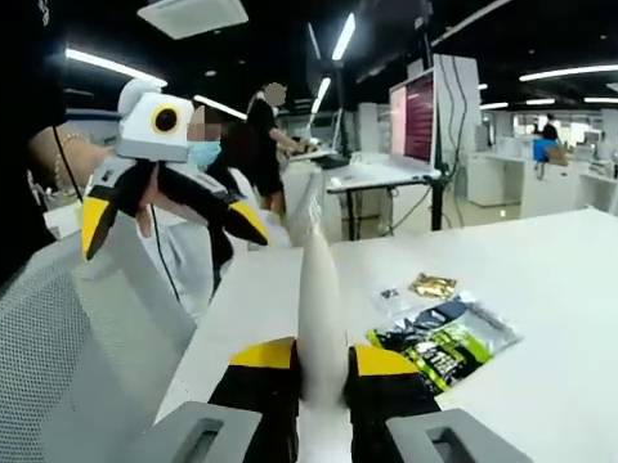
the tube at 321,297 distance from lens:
8.9 cm
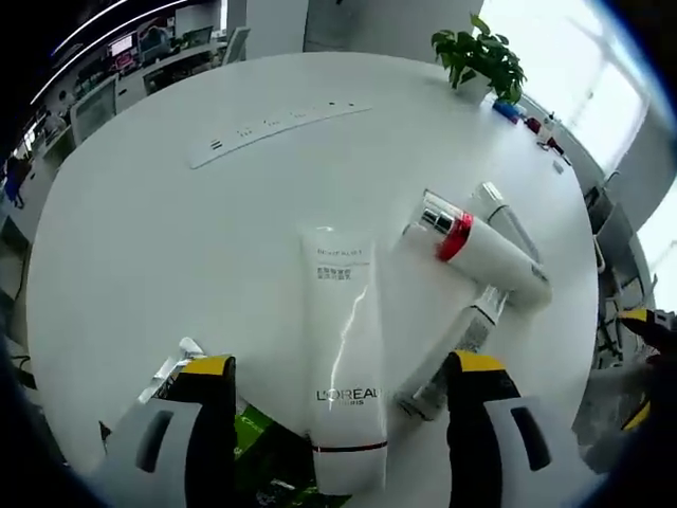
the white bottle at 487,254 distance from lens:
15.2 cm
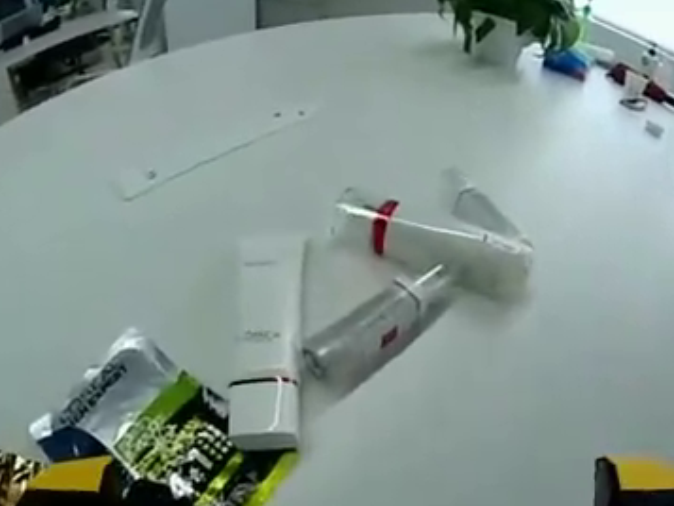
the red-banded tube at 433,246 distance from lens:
30.5 cm
